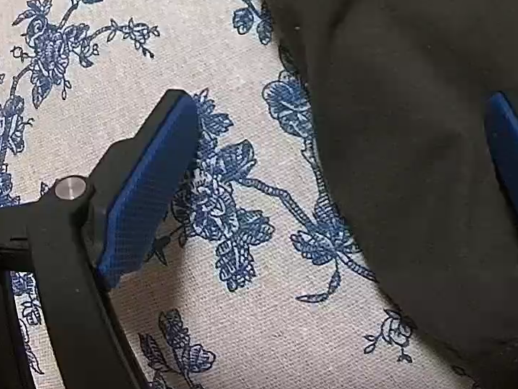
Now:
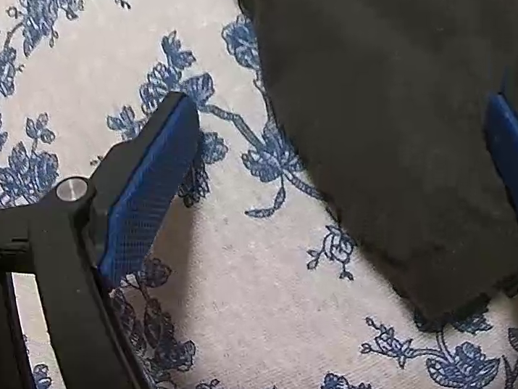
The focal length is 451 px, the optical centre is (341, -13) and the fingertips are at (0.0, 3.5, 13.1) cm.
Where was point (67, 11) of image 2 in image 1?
[80, 56]
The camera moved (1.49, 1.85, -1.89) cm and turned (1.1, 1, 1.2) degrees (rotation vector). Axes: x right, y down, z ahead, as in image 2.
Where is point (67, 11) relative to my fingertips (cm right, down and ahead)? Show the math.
Same point in image 1: (80, 56)
Lens distortion: too large to triangulate
Estimated depth ≈ 14.9 cm
Right of the camera ≈ -10.5 cm
Down from the camera ≈ 0.9 cm
Offset = (right, down, depth) − fingertips = (-10.5, 0.9, 14.9) − (0.0, 3.5, 13.1) = (-10.5, -2.6, 1.8) cm
Between the fingers? no
